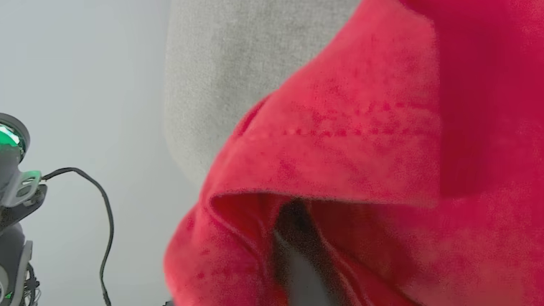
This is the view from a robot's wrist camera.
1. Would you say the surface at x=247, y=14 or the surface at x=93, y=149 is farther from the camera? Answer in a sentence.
Between the surface at x=247, y=14 and the surface at x=93, y=149, the greater distance from the camera belongs to the surface at x=93, y=149.
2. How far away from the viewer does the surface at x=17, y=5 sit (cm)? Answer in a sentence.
In this image, the depth of the surface at x=17, y=5 is roughly 54.2 cm.
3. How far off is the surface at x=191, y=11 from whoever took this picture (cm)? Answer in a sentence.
The distance between the lens and the surface at x=191, y=11 is 36.6 cm.
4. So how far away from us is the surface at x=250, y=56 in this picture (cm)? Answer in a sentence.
The distance from the camera to the surface at x=250, y=56 comes out to 25.2 cm.
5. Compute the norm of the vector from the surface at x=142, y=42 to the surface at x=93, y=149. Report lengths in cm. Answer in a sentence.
The straight-line distance between the surface at x=142, y=42 and the surface at x=93, y=149 is 22.7 cm.
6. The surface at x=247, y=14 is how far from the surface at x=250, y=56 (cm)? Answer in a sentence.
The actual distance between the surface at x=250, y=56 and the surface at x=247, y=14 is close to 3.2 cm.
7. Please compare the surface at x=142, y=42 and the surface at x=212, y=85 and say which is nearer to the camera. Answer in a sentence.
For the surface at x=142, y=42 versus the surface at x=212, y=85, closer to the camera is the surface at x=212, y=85.
